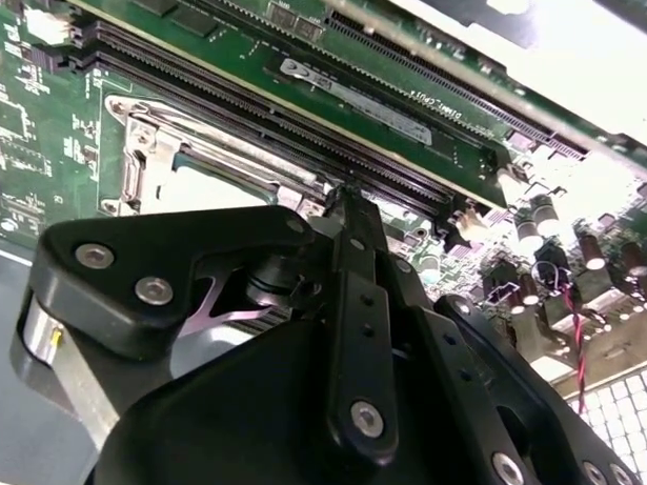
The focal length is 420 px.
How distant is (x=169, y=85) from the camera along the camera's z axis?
0.464 ft

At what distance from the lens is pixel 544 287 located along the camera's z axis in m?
0.18

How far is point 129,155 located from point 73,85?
1.21 inches

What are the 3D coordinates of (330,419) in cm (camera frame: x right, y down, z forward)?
(0.1, 2.6, 6.2)

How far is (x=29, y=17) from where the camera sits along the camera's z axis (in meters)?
0.12

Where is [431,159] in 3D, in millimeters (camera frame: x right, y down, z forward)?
(31, -24, 119)

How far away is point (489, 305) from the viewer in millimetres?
198

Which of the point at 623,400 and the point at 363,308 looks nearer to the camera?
the point at 363,308

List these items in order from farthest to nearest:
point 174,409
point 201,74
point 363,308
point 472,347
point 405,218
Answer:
point 405,218, point 201,74, point 472,347, point 363,308, point 174,409

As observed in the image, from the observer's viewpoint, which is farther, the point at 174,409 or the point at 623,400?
the point at 623,400

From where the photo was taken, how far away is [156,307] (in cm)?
7.1

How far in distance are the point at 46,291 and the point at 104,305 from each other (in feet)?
0.04

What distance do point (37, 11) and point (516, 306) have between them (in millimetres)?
199

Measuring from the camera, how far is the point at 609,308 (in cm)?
16.4

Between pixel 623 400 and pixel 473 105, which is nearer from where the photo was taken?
pixel 473 105

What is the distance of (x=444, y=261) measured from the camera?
18.3 cm

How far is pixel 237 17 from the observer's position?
0.406ft

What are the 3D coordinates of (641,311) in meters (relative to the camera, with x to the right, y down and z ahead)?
(0.123, 0.027, 0.160)

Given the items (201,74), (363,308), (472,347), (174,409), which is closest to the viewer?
(174,409)

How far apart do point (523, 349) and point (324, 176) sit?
0.385ft

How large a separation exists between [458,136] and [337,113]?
0.05m

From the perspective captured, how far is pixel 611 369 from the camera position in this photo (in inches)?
6.35

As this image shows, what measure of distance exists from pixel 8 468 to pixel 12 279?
94mm
